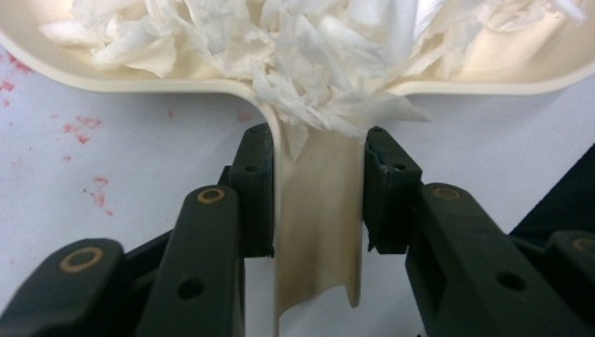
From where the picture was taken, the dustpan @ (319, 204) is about 4 in away.
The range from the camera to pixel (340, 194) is 4 in.
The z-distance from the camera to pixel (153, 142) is 4 in.
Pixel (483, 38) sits 3 in from the camera.
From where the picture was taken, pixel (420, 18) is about 3 in away.
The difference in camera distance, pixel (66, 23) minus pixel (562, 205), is -1 in.
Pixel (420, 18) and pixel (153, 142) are 4 in apart.
